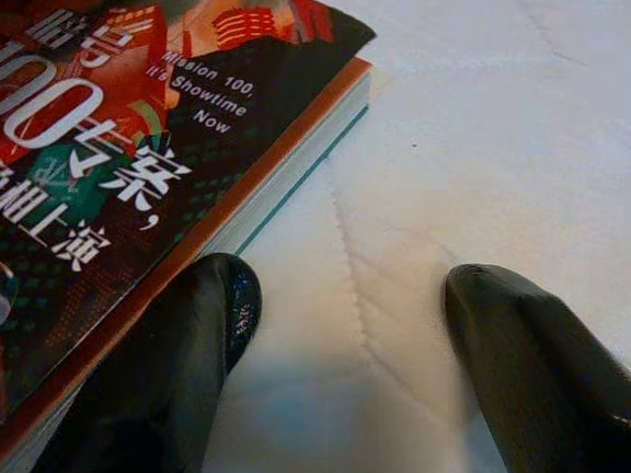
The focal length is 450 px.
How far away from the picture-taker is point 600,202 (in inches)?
4.65

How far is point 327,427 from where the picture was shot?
91 mm

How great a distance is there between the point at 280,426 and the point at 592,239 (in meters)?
0.089

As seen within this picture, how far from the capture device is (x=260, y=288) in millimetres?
103

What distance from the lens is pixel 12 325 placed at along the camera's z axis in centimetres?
8.4

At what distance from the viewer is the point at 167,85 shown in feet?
0.384

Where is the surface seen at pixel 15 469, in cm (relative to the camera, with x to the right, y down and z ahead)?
(-5.3, 4.1, 7.7)

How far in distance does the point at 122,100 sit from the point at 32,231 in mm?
42

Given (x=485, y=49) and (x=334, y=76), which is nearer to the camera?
(x=334, y=76)

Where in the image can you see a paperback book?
[90,199]

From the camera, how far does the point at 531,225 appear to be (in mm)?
115

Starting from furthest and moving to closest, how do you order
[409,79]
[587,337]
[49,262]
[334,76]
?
[409,79]
[334,76]
[49,262]
[587,337]

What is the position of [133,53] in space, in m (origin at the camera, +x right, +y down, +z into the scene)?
(-0.052, -0.052, 0.125)

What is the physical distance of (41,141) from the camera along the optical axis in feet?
0.359

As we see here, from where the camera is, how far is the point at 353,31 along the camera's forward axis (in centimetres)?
12.5

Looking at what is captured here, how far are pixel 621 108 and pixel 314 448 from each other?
0.431 ft

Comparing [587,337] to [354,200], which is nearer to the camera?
[587,337]

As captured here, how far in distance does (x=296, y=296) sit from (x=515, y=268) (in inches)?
2.12
